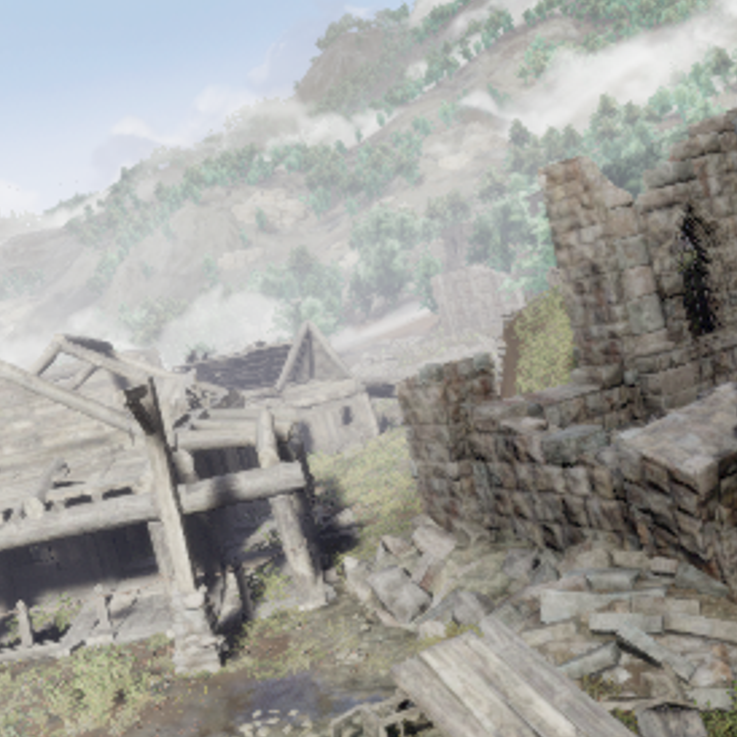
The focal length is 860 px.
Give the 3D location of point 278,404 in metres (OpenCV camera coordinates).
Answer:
(-4.32, 1.65, 38.99)

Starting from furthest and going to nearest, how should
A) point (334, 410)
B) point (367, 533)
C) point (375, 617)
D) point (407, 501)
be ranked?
1. point (334, 410)
2. point (407, 501)
3. point (367, 533)
4. point (375, 617)

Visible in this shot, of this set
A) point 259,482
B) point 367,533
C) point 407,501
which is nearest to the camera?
point 259,482

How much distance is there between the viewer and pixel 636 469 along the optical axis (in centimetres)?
1214

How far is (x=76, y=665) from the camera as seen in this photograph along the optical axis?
13.6m

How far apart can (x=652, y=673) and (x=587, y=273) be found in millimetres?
9526

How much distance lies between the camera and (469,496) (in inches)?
620

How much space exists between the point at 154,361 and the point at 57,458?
131ft

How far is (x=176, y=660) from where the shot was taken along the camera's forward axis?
13.6m

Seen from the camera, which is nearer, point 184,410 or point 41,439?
point 41,439

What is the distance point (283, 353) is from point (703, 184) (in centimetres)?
2936

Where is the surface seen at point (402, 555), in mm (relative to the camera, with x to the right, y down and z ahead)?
(507, 3525, 16632)

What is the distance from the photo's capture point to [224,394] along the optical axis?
29.3 m

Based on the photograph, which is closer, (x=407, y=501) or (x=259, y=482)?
(x=259, y=482)

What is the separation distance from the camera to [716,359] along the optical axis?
20067 millimetres

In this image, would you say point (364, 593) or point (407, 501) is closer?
point (364, 593)

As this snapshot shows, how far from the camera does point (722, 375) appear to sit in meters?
20.1

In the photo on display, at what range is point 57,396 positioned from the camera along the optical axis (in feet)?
59.0

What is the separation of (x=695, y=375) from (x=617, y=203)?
4253 millimetres

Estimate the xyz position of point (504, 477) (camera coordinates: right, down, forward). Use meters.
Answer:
(2.17, 1.84, 15.17)

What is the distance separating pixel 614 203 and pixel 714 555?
8574 mm

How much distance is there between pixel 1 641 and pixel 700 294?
18.8 metres

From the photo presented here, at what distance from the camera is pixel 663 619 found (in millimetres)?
11269
